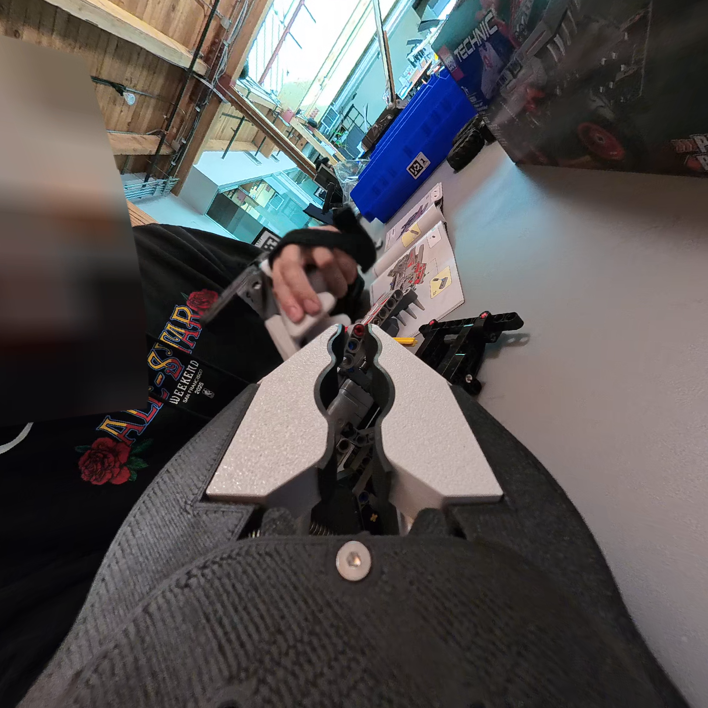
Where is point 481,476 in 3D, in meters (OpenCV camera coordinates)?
(0.029, 0.028, 0.068)

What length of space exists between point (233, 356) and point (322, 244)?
21.1cm

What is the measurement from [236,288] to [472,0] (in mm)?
281

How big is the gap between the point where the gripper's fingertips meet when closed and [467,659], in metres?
0.126

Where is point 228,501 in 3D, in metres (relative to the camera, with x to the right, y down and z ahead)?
(-0.026, 0.031, 0.063)

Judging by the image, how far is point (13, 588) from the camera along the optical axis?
0.717 ft

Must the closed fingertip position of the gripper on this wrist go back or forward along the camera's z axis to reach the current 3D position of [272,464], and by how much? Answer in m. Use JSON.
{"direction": "back", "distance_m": 0.083}

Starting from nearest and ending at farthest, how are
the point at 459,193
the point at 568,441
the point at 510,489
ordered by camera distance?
1. the point at 510,489
2. the point at 568,441
3. the point at 459,193

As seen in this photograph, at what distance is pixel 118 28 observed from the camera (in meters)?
2.767

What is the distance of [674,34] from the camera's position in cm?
10.8

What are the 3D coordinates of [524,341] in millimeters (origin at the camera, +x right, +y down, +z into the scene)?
(100, -7, 174)

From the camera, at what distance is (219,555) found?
50 mm

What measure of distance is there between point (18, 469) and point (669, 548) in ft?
1.362

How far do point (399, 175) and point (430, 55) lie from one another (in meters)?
5.185

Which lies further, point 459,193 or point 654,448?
point 459,193

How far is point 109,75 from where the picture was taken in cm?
328.5

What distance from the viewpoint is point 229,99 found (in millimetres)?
4429

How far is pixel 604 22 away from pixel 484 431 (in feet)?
0.595

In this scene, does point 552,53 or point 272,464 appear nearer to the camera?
point 272,464

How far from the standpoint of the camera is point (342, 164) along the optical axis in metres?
1.083

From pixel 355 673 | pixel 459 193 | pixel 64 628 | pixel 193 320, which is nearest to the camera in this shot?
pixel 355 673

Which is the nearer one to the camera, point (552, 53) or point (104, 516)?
point (552, 53)

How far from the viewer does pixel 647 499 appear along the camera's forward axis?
9.7 centimetres

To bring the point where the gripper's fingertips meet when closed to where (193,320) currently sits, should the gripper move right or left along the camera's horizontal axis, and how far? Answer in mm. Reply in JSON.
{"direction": "left", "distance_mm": 207}

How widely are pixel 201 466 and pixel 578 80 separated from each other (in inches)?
9.91

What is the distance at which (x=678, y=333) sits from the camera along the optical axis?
117 millimetres

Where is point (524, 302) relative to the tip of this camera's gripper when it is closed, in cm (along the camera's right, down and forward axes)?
(11.1, -1.9, 4.0)
